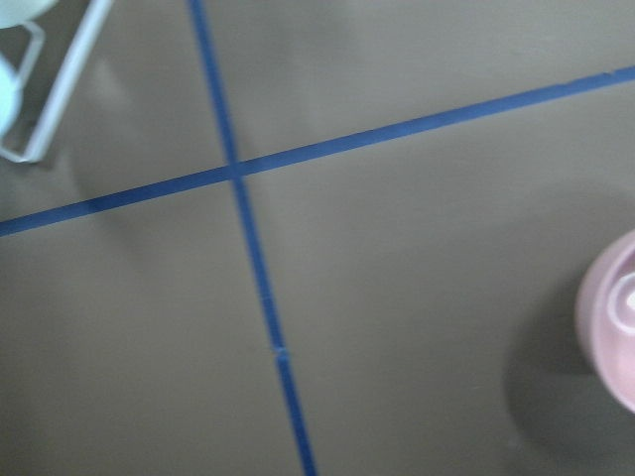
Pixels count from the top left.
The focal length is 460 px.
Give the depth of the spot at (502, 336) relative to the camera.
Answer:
33.6 cm
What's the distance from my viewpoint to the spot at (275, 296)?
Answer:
33.1 cm
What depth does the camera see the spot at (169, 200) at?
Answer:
32.3 cm
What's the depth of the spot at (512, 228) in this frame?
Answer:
32.8 cm
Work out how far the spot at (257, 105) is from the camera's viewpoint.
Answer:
31.8 cm
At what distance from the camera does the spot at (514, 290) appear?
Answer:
33.3 cm
